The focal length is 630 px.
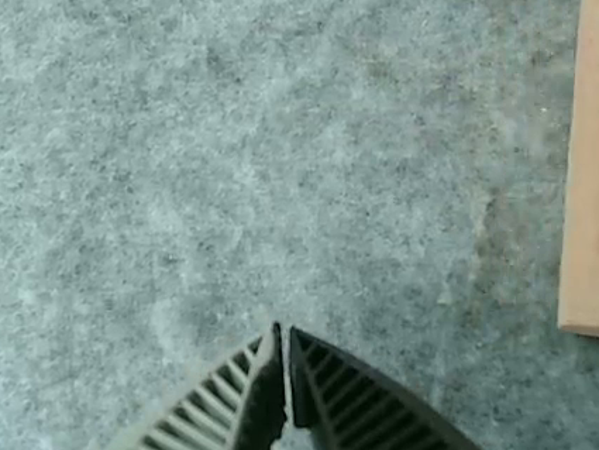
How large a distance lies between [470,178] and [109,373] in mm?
111

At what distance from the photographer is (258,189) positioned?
0.603ft

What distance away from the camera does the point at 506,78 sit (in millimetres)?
174

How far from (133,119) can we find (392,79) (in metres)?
0.081

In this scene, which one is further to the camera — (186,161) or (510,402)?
(186,161)

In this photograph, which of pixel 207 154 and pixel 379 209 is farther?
pixel 207 154

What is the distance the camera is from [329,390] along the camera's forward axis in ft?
0.351

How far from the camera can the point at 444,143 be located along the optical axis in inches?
6.81

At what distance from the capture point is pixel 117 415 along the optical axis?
0.564 ft

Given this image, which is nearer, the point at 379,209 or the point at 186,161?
the point at 379,209

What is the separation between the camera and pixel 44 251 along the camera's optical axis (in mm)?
195

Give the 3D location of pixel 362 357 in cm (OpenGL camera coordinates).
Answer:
(1.6, -3.4, -15.9)

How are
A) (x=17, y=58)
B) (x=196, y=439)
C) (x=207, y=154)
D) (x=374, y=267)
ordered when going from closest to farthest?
(x=196, y=439)
(x=374, y=267)
(x=207, y=154)
(x=17, y=58)

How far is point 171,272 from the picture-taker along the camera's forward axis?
0.597 ft

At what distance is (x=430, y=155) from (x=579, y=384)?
0.070 m

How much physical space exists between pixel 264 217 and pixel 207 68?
0.055 meters

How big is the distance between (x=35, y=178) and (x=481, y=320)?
5.55 inches

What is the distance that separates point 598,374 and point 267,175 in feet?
0.334

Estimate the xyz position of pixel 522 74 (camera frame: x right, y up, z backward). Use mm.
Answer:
(61, 42, -174)

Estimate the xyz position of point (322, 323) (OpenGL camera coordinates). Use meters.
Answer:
(0.006, -0.026, -0.165)

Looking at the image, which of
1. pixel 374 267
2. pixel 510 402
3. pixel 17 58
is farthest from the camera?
pixel 17 58

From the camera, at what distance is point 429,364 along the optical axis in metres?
0.154

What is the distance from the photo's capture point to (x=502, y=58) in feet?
0.581
